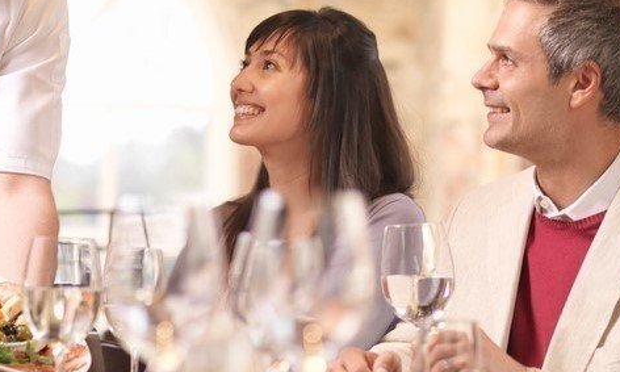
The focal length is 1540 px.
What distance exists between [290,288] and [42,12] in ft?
5.22

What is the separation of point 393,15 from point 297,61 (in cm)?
395

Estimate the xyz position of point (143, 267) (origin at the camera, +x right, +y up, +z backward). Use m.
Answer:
(-0.19, -0.09, -1.73)

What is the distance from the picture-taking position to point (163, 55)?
25.9 ft

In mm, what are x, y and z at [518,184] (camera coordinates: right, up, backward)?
(388, 3, -2929)

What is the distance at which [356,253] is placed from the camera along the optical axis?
59.8 inches

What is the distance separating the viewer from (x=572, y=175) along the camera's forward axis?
2.82 m

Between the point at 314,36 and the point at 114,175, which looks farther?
the point at 114,175

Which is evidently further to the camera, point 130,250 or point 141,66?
point 141,66

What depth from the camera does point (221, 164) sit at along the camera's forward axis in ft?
25.3

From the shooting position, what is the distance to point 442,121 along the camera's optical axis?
671 centimetres

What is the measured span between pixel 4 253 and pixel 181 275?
1.42 metres

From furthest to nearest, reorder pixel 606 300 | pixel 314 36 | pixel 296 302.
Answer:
pixel 314 36
pixel 606 300
pixel 296 302

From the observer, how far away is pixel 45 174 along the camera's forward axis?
2.95 metres

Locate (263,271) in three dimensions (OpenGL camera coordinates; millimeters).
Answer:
(-47, -87, -1570)

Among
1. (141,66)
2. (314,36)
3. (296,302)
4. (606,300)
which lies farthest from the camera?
(141,66)

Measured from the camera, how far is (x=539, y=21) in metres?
2.86

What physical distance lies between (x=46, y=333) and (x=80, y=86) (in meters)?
6.17

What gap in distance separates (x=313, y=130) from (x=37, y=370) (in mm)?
1202

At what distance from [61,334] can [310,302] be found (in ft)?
1.20

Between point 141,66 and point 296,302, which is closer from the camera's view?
point 296,302

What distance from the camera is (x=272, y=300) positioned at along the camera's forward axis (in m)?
1.57

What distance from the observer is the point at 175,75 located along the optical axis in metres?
7.92
